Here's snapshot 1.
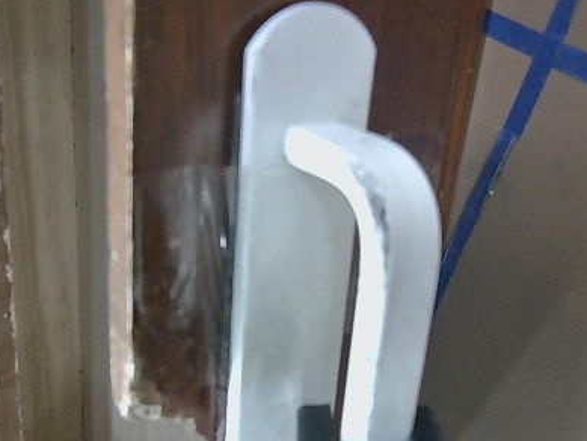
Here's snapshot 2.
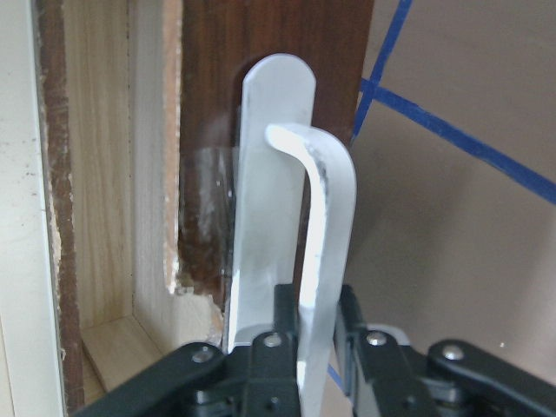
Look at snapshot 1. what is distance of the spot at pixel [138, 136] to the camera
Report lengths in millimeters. 121
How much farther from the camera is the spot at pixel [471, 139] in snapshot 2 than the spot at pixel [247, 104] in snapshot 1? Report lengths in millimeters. 122
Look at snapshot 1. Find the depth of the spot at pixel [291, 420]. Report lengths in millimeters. 146
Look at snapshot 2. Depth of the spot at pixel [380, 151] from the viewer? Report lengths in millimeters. 299
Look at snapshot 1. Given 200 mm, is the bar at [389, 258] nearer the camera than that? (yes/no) Yes
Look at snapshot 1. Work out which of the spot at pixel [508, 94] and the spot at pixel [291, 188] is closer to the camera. spot at pixel [291, 188]
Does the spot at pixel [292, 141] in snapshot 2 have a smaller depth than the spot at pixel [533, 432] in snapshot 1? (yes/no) Yes
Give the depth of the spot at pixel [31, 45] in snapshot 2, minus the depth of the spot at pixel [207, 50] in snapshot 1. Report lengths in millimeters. 69
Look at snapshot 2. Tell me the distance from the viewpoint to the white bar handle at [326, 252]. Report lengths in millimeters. 123
